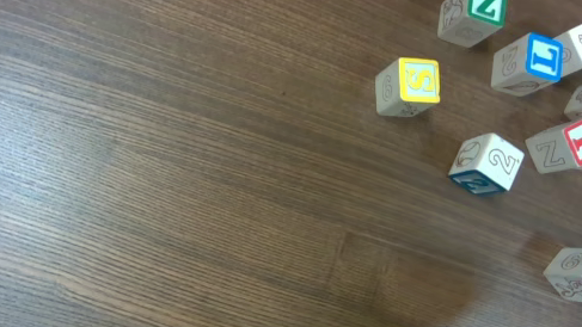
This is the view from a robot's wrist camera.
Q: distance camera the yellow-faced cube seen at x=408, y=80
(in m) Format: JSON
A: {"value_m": 0.252}
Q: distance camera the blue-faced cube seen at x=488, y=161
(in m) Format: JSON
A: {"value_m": 0.260}
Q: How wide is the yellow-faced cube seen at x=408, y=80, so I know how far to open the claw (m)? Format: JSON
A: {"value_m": 0.041}
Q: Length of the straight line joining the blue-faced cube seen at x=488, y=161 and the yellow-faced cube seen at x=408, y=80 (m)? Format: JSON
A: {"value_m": 0.078}
